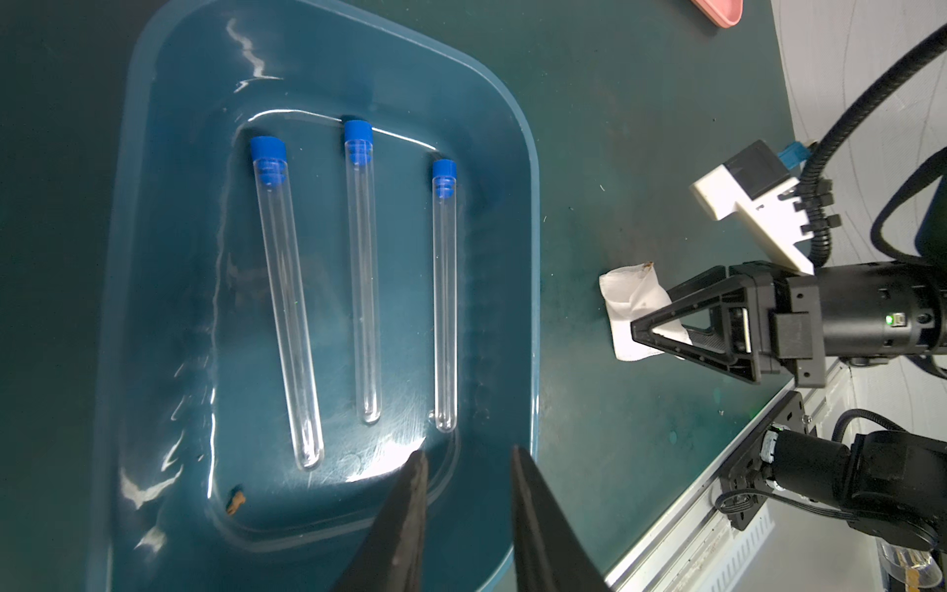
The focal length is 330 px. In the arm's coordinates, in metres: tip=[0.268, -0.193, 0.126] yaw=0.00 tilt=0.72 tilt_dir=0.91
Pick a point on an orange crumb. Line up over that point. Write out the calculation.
Orange crumb: at (236, 499)
Spot straight below the gripper: (377, 393)
Gap right in the image ≈ -0.067 m
Gap up in the image ≈ -0.040 m
Image right, in the arm's axes = (cos(yaw), sin(yaw)) = (cos(0.00), sin(0.00)) = (1.000, 0.000)
Image up, in the arm's axes = (-sin(yaw), cos(yaw)) = (0.000, 1.000)
Move = gap right × image right + gap up × image up = -0.067 × (1.000, 0.000) + (-0.040) × (0.000, 1.000) = (-0.067, -0.040) m
Goal = tip + move = (0.268, -0.193) + (-0.067, -0.040) = (0.201, -0.233) m
Distance to move = √((-0.067)² + (-0.040)²) = 0.078 m
Lined up before the move (within 0.02 m)? 0.078 ≥ 0.02, so no
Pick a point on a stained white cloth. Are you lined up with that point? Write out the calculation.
Stained white cloth: at (625, 297)
Spot straight below the gripper: (377, 393)
Gap right in the image ≈ 0.197 m
Gap up in the image ≈ 0.055 m
Image right, in the arm's axes = (cos(yaw), sin(yaw)) = (cos(0.00), sin(0.00)) = (1.000, 0.000)
Image up, in the arm's axes = (-sin(yaw), cos(yaw)) = (0.000, 1.000)
Move = gap right × image right + gap up × image up = 0.197 × (1.000, 0.000) + 0.055 × (0.000, 1.000) = (0.197, 0.055) m
Goal = tip + move = (0.268, -0.193) + (0.197, 0.055) = (0.465, -0.138) m
Distance to move = √(0.197² + 0.055²) = 0.205 m
Lined up (within 0.02 m)? 0.205 ≥ 0.02, so no
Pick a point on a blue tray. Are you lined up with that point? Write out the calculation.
Blue tray: at (169, 257)
Spot straight below the gripper: (377, 393)
Gap right in the image ≈ -0.088 m
Gap up in the image ≈ 0.064 m
Image right, in the arm's axes = (cos(yaw), sin(yaw)) = (cos(0.00), sin(0.00)) = (1.000, 0.000)
Image up, in the arm's axes = (-sin(yaw), cos(yaw)) = (0.000, 1.000)
Move = gap right × image right + gap up × image up = -0.088 × (1.000, 0.000) + 0.064 × (0.000, 1.000) = (-0.088, 0.064) m
Goal = tip + move = (0.268, -0.193) + (-0.088, 0.064) = (0.180, -0.129) m
Distance to move = √((-0.088)² + 0.064²) = 0.109 m
Lined up (within 0.02 m)? 0.109 ≥ 0.02, so no
